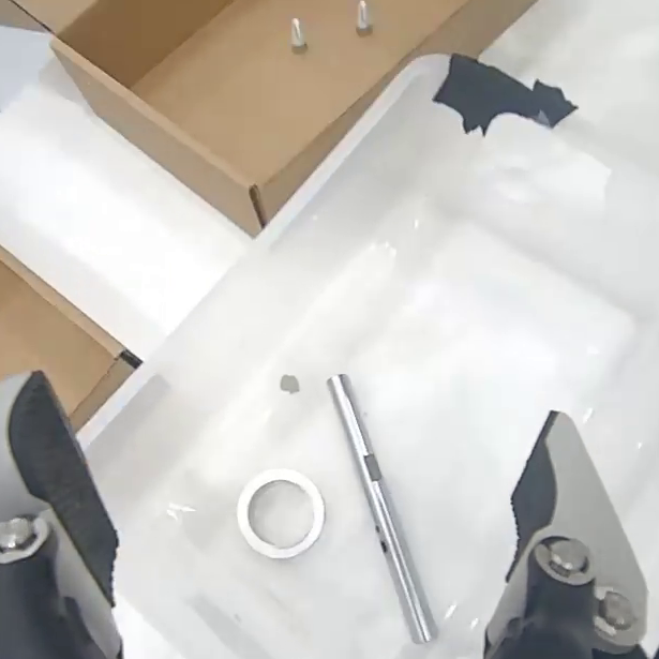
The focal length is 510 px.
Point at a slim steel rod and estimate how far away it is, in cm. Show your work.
Position in the image: (379, 505)
Edge pixels: (338, 374), (426, 642)
Apparent span = √((426 - 338)² + (642 - 374)²) = 282 px
Actual span ≈ 15.7 cm
Distance from the camera = focal length × actual span / apparent span = 510 × 15.7 / 282 = 28.4 cm
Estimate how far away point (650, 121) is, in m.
0.34
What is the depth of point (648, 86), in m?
0.35
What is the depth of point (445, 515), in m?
0.29
